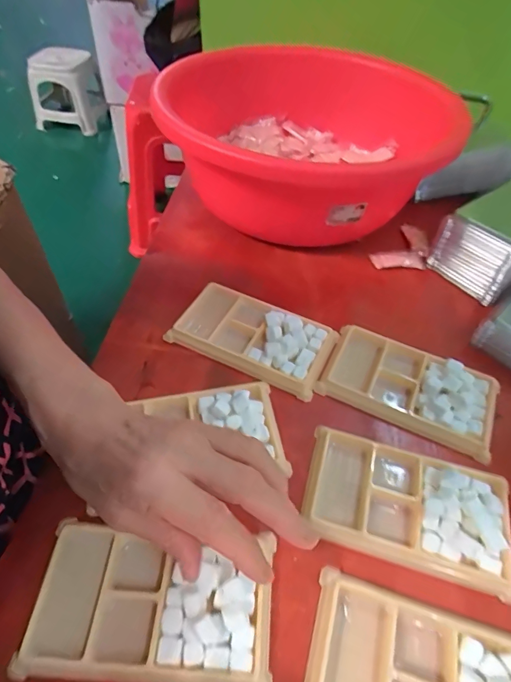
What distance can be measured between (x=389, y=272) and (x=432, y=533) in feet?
0.844

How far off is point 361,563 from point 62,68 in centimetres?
235.6

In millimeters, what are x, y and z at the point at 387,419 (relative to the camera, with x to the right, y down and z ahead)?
(104, 61, 325)

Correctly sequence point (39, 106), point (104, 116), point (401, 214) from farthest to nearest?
point (104, 116) → point (39, 106) → point (401, 214)

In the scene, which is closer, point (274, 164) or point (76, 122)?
point (274, 164)

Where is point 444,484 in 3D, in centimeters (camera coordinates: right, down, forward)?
(12.4, 9.5, 27.3)

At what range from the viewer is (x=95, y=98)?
2.219m

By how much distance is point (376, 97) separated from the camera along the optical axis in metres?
0.487

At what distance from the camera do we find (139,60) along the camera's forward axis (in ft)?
4.622

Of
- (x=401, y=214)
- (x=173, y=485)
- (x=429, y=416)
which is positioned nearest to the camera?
(x=173, y=485)

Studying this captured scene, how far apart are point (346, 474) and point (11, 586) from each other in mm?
229

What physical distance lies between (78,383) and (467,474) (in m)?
0.270

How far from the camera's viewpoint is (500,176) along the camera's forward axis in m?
0.466

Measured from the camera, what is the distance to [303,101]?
530 millimetres

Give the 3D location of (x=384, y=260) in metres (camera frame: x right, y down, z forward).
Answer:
(0.133, -0.084, 0.430)

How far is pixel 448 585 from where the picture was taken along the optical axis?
0.255 m

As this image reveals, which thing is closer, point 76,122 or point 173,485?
point 173,485

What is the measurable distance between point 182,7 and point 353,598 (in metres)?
1.329

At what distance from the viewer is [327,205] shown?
1.200 feet

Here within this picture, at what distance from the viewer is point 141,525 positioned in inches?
8.53

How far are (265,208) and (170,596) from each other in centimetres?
32.7

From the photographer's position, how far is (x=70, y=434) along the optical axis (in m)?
0.232

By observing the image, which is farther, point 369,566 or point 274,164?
point 274,164
